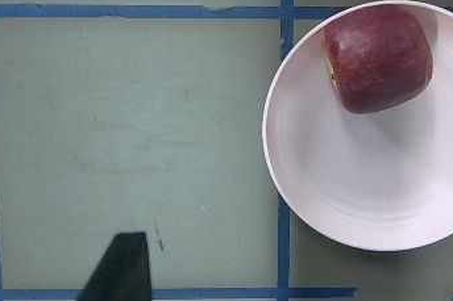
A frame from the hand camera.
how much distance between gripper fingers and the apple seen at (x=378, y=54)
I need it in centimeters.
25.7 cm.
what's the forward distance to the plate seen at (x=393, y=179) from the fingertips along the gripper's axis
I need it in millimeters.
330 mm.
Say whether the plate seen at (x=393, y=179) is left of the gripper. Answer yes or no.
No.
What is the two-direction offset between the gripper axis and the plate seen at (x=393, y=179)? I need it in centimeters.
6.6 cm right, then 9.8 cm down.
